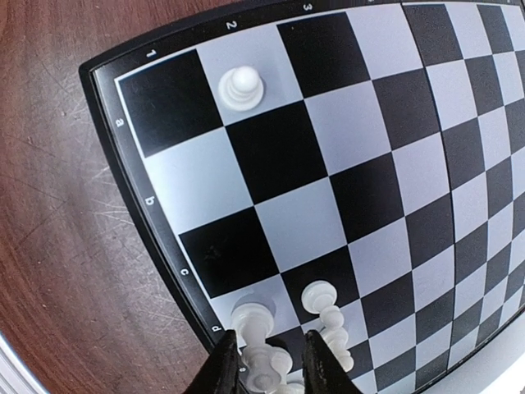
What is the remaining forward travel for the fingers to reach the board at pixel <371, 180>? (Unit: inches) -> Approximately 1.7 in.
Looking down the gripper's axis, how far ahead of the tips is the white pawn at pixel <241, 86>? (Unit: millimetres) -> That'd be 19 mm.
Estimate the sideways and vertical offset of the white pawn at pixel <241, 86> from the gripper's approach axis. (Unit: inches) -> It's 0.3 in left and 3.3 in up.
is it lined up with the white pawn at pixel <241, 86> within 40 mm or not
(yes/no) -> no
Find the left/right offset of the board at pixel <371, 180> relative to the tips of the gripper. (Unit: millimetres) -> My estimate is 42 mm right.
